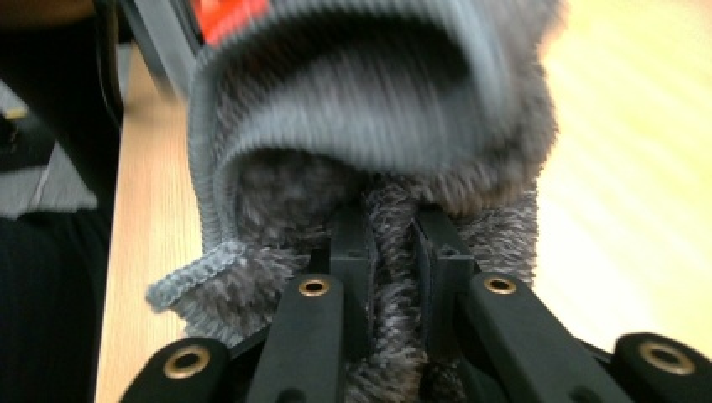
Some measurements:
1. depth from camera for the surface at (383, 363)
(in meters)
Maybe 0.082 m.
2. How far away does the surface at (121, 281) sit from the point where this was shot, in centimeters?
It's roughly 19.5 cm from the lens.
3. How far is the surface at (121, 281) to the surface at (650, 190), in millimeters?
Roughly 316 mm in a straight line.
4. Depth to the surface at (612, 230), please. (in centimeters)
About 20.9 cm from the camera.
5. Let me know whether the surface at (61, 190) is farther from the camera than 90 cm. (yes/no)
yes
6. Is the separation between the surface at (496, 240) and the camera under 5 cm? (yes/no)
no
